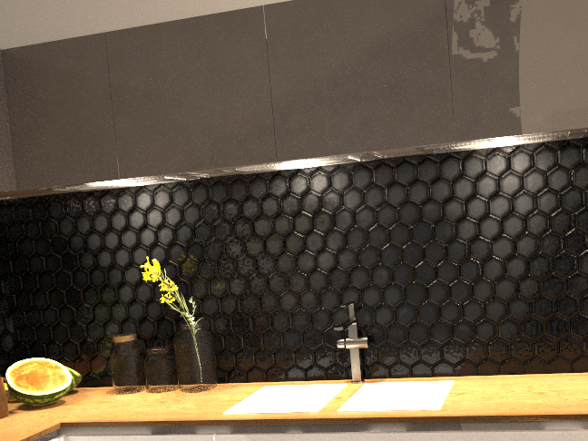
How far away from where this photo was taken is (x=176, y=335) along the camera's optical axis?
10.2ft

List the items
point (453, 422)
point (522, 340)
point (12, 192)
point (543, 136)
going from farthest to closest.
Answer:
point (12, 192), point (522, 340), point (543, 136), point (453, 422)

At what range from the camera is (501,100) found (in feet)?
8.33

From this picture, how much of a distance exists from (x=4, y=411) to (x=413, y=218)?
5.43ft

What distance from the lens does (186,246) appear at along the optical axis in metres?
3.24

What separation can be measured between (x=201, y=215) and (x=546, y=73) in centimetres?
142

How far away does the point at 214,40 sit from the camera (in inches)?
111

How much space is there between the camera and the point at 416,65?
8.58 feet

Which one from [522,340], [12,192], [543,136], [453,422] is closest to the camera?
[453,422]

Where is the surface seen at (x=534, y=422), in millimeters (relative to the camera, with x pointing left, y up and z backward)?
(-703, -588, -2297)

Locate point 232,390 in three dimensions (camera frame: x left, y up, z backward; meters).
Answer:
(0.23, -0.65, -3.04)

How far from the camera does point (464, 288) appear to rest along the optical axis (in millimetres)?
2914

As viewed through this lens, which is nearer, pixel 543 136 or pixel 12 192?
pixel 543 136

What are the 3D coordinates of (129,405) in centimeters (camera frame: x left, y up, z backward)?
(61, -68, -293)

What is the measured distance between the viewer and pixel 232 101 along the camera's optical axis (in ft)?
9.20

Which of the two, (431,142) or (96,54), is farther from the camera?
(96,54)

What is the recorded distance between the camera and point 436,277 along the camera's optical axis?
294cm

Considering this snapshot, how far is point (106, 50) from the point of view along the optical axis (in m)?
2.94

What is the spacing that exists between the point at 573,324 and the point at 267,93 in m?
1.34

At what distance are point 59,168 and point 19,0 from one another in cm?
90

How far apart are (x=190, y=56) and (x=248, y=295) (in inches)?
36.8

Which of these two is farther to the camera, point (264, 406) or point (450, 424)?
point (264, 406)

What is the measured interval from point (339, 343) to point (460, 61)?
1.10 metres
